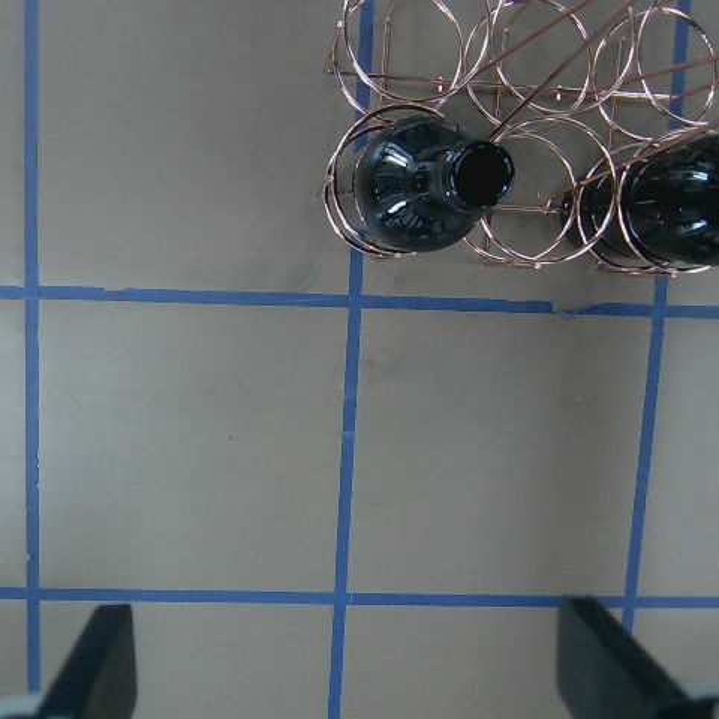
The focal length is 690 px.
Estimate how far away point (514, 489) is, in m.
0.549
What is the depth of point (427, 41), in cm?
50.6
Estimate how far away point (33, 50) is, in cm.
49.8
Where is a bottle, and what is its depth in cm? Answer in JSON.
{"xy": [400, 179], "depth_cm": 34.7}
